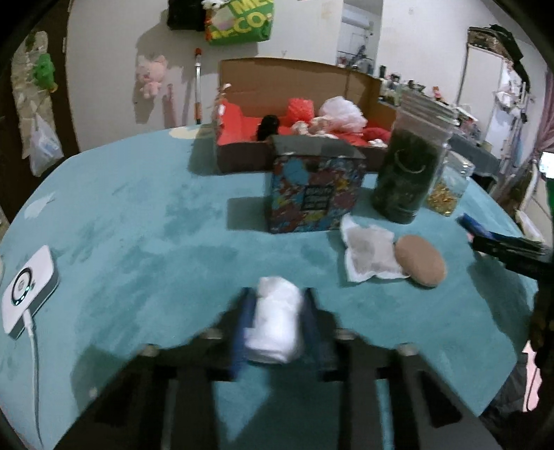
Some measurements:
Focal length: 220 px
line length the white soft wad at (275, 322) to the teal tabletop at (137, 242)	12.9cm
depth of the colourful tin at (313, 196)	14.9cm
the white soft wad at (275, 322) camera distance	9.2cm
